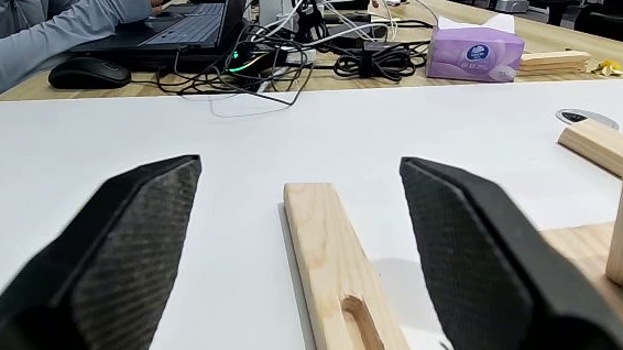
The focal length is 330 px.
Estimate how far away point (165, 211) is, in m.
0.077
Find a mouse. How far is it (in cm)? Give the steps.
Position in the image: (78, 73)
Edges: (89, 57), (89, 88)
Span in pixels = 88 - 57 = 31 px
Actual span ≈ 4.4 cm
Depth = focal length × actual span / span in pixels = 330 × 4.4 / 31 = 46.8 cm
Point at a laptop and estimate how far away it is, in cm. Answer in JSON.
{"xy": [198, 32], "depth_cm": 63.4}
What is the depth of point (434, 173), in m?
0.080
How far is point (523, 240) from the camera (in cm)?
5.7
